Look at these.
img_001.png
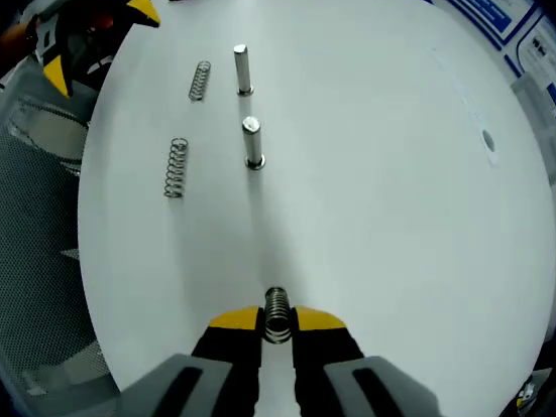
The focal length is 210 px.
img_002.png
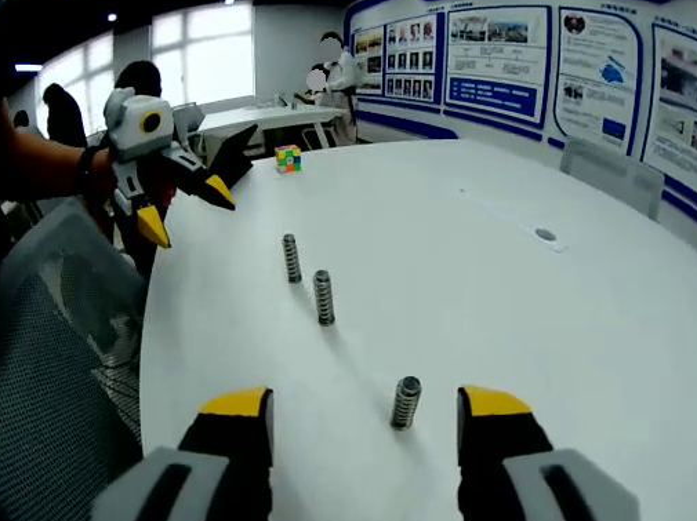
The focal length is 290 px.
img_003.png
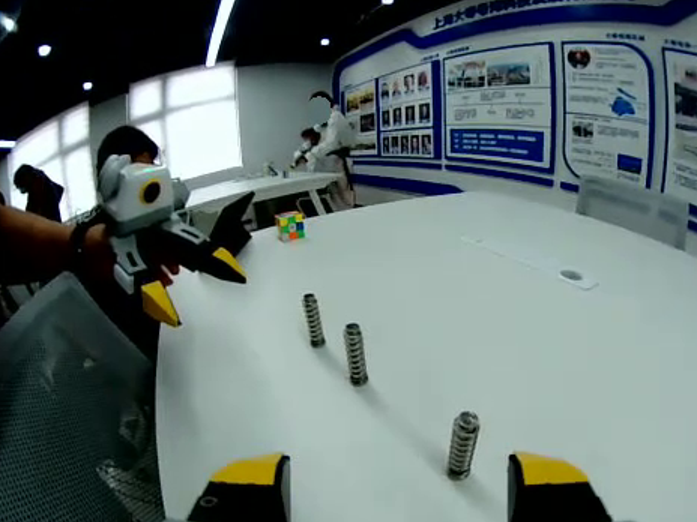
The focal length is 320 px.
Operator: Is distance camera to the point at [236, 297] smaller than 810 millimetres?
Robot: yes
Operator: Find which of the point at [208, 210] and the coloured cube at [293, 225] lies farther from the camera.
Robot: the point at [208, 210]
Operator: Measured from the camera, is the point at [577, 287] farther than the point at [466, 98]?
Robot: no
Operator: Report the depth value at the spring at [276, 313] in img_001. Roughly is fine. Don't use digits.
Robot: one hundred nine millimetres
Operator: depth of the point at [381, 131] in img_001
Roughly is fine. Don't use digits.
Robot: one hundred ninety-one millimetres
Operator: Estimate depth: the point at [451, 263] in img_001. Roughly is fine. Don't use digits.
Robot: one hundred sixty-seven millimetres
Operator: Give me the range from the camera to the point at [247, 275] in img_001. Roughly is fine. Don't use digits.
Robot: one hundred fifty-eight millimetres
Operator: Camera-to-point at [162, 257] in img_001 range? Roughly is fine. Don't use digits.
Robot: one hundred fifty-seven millimetres
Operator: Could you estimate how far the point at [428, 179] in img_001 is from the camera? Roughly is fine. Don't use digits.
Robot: one hundred eighty-three millimetres
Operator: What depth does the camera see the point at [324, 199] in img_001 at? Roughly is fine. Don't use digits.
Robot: one hundred seventy-three millimetres
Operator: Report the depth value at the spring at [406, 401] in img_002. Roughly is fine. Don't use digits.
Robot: one hundred sixty millimetres
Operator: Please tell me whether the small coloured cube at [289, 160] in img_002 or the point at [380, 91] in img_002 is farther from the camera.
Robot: the point at [380, 91] in img_002
